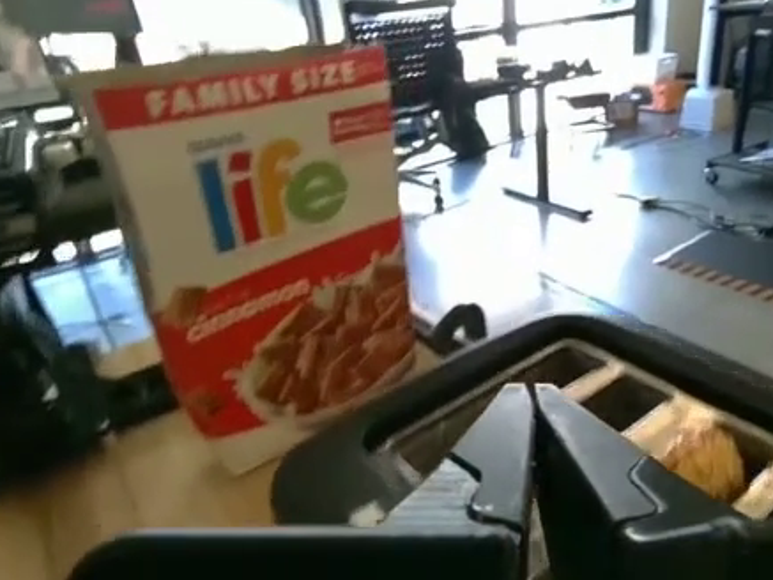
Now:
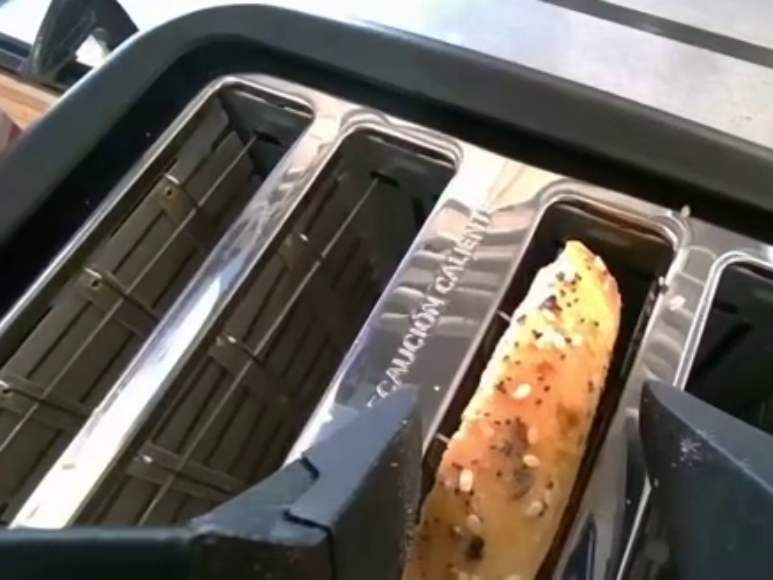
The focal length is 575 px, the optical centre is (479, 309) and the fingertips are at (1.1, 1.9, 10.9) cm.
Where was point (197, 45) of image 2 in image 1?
[556, 326]
